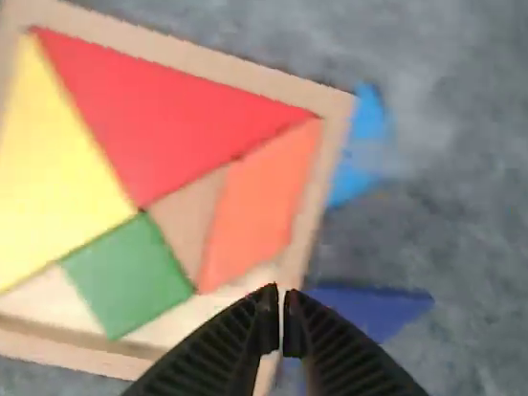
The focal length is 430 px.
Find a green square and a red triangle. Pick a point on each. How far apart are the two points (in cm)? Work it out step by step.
Green square: at (124, 272), depth ≈ 15.4 cm
Red triangle: at (163, 121), depth ≈ 15.0 cm
Difference in the image plane ≈ 5.5 cm
Depth difference = 15.4 - 15.0 = 0.4 cm
Straight-line distance = sqrt(difference in the image plane^2 + depth difference^2) = sqrt(5.5^2 + 0.4^2) = 5.5 cm
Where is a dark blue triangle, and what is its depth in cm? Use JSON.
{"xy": [374, 308], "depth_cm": 16.8}
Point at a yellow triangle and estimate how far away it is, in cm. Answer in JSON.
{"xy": [48, 191], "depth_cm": 15.1}
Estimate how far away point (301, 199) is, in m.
0.16
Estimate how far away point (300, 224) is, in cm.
15.9
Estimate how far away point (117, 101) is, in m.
0.15
